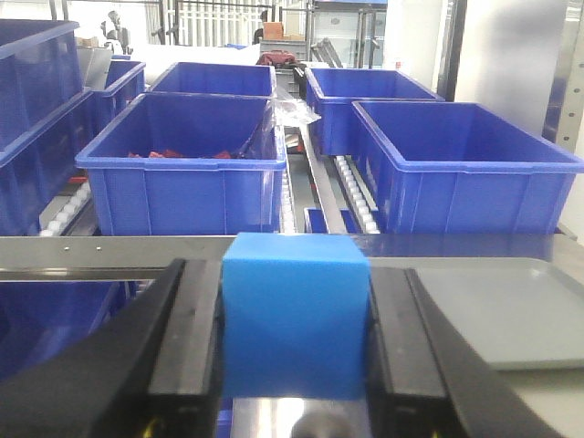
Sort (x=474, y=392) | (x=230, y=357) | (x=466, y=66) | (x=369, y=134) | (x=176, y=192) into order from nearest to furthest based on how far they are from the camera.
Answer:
(x=474, y=392)
(x=230, y=357)
(x=176, y=192)
(x=369, y=134)
(x=466, y=66)

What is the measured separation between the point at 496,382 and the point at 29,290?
144.2cm

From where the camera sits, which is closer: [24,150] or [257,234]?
[257,234]

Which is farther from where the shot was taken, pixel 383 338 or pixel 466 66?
pixel 466 66

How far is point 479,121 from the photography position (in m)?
1.184

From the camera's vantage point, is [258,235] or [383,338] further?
[258,235]

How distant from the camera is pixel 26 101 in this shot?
0.858m

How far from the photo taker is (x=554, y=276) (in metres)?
0.668

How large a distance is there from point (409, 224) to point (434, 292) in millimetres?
239

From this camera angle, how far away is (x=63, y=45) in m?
0.997

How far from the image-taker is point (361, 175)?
3.678 feet

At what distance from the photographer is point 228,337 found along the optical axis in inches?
4.08

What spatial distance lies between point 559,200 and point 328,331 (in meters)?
0.892

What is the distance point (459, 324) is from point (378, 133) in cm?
48.3

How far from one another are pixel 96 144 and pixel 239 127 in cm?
46.4

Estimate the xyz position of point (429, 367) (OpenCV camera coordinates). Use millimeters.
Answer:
(26, 29, 79)

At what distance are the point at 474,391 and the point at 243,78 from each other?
158.9 cm

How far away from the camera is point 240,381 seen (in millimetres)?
109

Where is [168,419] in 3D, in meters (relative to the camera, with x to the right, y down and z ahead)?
(-0.019, 0.036, 0.076)

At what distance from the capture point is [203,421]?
0.256 ft

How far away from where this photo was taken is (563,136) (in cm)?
94.9

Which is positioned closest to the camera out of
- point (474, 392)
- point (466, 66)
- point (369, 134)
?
point (474, 392)

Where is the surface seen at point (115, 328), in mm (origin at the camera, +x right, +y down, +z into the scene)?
(-30, 24, 84)
